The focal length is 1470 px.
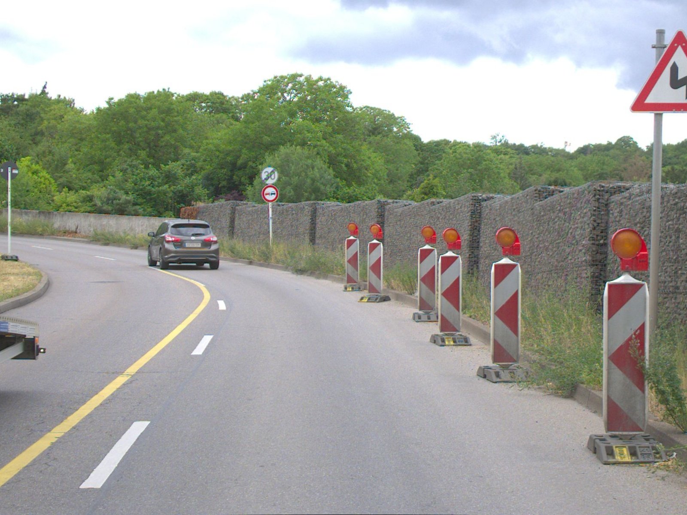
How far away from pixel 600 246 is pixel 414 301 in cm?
1103

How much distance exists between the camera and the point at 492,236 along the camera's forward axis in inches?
1107

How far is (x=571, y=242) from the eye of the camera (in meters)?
20.0

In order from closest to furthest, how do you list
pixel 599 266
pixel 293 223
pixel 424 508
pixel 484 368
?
pixel 424 508, pixel 484 368, pixel 599 266, pixel 293 223

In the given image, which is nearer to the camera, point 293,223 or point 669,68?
point 669,68

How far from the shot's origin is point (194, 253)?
43.7 meters

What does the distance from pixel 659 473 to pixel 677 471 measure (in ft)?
0.60

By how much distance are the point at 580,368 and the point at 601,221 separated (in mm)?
4847

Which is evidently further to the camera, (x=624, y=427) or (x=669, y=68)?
(x=669, y=68)

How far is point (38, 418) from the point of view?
471 inches

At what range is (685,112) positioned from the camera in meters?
12.8

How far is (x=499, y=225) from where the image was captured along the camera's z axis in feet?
90.6

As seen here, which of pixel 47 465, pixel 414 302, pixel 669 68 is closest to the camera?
pixel 47 465

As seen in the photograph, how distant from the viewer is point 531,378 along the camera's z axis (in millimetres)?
14417

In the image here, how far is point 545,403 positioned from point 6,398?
475 cm

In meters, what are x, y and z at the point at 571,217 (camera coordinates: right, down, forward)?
(3.15, -0.55, 20.36)

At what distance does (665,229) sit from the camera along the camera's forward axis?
49.9ft

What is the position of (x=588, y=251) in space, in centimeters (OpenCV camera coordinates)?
(316, -8, 1898)

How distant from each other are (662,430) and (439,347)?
8.82 m

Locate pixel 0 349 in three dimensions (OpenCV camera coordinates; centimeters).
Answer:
(-275, 73, 1181)

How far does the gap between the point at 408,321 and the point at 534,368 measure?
7710mm

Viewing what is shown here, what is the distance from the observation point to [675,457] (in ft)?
29.1

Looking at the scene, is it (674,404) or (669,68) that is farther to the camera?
(669,68)
